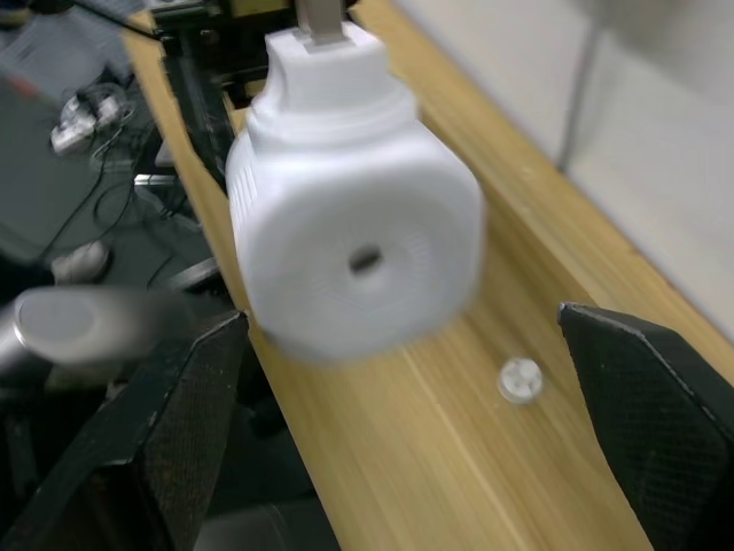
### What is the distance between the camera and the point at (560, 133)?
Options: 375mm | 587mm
375mm

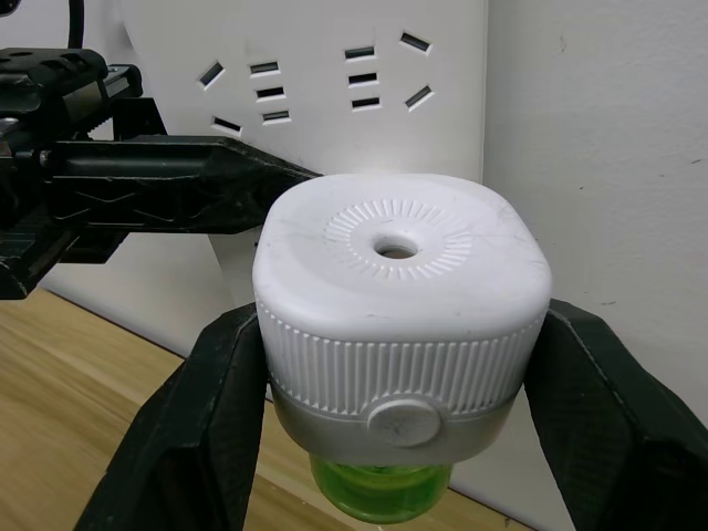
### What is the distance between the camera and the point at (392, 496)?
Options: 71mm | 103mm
103mm

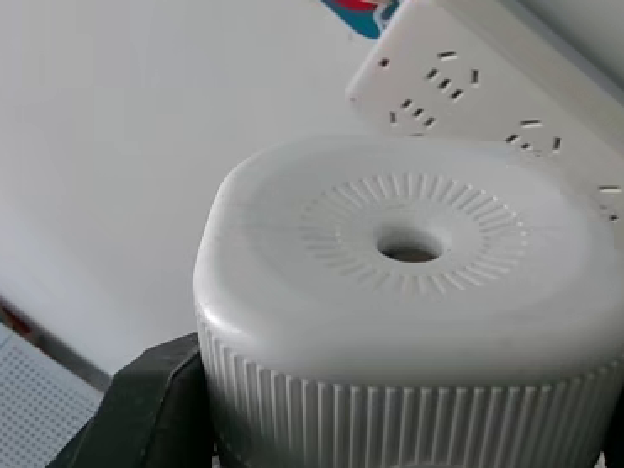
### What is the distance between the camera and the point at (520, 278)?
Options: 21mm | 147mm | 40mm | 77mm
77mm

